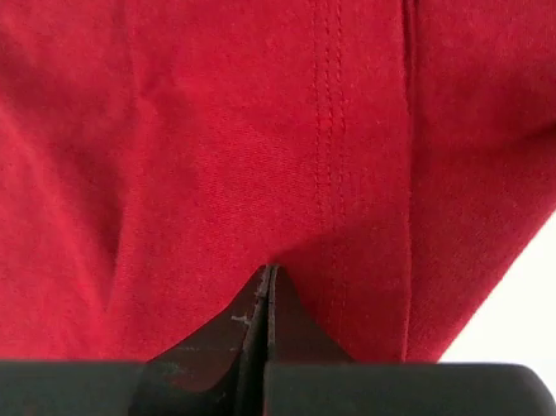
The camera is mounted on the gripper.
Q1. Range to pixel column 404, row 252?
A1. 13.1 centimeters

Q2. From this vantage point, how far off is pixel column 109, row 162?
A2. 15.8 centimeters

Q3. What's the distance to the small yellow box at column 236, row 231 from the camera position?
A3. No small yellow box visible

Q4. Is there a red cloth in view?
A4. Yes

